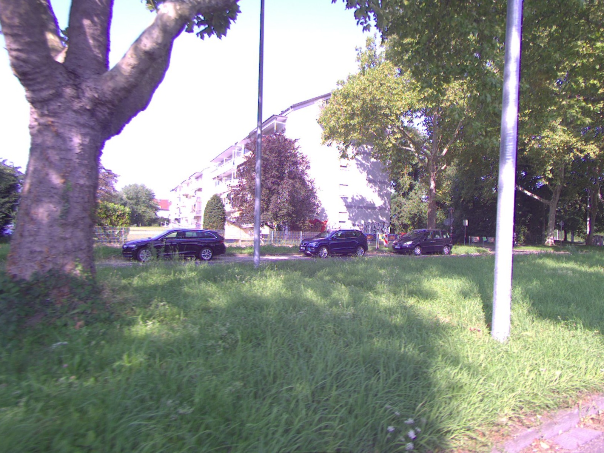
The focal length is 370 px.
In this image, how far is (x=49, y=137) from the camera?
418cm

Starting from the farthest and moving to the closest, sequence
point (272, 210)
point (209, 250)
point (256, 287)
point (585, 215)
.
point (585, 215), point (272, 210), point (209, 250), point (256, 287)

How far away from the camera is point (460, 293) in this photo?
6.12 meters

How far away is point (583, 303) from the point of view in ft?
18.9

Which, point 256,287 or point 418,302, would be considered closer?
point 418,302

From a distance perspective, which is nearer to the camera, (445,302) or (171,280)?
(445,302)

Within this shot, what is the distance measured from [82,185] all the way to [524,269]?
407 inches

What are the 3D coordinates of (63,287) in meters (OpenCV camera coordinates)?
(-2.58, 0.64, 4.15)

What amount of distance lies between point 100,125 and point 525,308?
6.03m

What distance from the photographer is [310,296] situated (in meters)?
5.61

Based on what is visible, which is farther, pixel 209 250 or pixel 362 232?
pixel 362 232

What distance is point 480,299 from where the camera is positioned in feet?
19.8

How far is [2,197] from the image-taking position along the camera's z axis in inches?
878

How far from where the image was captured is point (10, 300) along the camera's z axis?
377 cm

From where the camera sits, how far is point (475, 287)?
22.1 ft

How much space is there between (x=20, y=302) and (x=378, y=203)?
3822cm

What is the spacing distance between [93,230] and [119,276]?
383 centimetres

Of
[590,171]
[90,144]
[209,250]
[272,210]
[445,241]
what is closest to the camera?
[90,144]

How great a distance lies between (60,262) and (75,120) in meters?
1.52

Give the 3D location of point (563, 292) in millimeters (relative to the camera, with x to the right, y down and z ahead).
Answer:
(4570, 1105, 6274)

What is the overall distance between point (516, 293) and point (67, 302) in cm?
649

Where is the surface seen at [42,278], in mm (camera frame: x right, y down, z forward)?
(-2775, 536, 4117)

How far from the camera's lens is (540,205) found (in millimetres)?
47915
